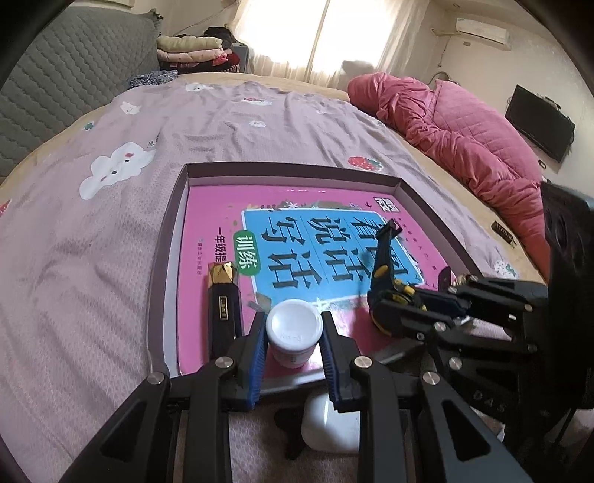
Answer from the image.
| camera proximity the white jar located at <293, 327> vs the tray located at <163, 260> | The white jar |
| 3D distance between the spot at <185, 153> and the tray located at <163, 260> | 9.3 in |
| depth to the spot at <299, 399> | 4.9 in |
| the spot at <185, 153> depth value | 11.5 in |
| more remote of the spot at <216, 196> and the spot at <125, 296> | The spot at <216, 196> |
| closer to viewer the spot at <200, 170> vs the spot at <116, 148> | The spot at <200, 170> |
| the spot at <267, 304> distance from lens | 6.2 in |
